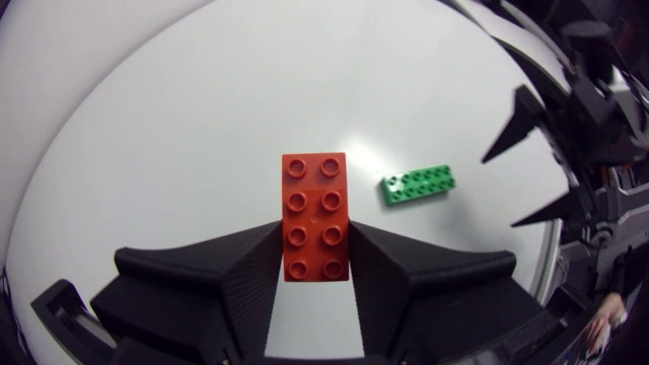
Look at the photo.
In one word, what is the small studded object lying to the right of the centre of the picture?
Brick
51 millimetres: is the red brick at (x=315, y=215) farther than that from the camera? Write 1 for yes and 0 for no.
1
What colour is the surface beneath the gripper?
The surface is white.
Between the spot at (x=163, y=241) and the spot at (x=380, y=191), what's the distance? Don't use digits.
Two hundred fifty-six millimetres
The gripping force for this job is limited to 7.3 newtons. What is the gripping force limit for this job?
7.3 newtons
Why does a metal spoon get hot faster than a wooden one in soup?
Metal conducts heat much better than wood does.
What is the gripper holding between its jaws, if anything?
A red toy brick
